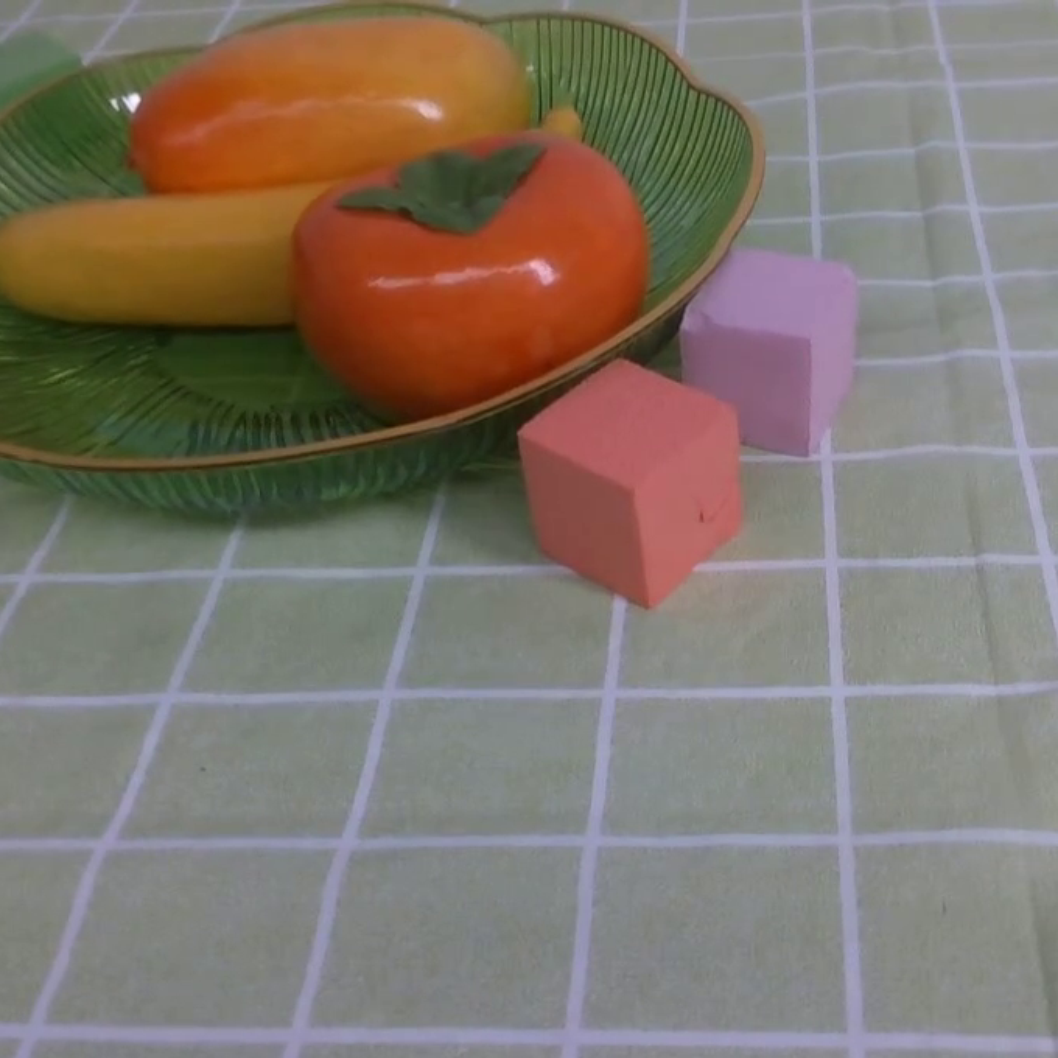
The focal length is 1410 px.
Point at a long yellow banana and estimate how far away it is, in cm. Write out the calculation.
Location: (140, 257)
Edges: (158, 195), (169, 325)
Span in the image = √((169 - 158)² + (325 - 195)²) = 130 px
Physical span ≈ 3.4 cm
Depth = focal length · physical span / span in the image = 1410 · 3.4 / 130 = 36.9 cm
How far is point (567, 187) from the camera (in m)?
0.330
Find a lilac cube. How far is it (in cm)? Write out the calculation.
Location: (774, 347)
Edges: (749, 444), (784, 255)
Span in the image = √((784 - 749)² + (444 - 255)²) = 192 px
Physical span ≈ 4.8 cm
Depth = focal length · physical span / span in the image = 1410 · 4.8 / 192 = 35.2 cm
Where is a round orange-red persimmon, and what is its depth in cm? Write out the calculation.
Location: (469, 282)
Edges: (304, 336), (638, 207)
Span in the image = √((638 - 304)² + (336 - 207)²) = 358 px
Physical span ≈ 8.5 cm
Depth = focal length · physical span / span in the image = 1410 · 8.5 / 358 = 33.5 cm
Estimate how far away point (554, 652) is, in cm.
30.6
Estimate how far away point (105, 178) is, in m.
0.445
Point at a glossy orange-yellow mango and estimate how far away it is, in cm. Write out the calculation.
Location: (327, 98)
Edges: (130, 127), (522, 76)
Span in the image = √((522 - 130)² + (127 - 76)²) = 395 px
Physical span ≈ 11.0 cm
Depth = focal length · physical span / span in the image = 1410 · 11.0 / 395 = 39.3 cm
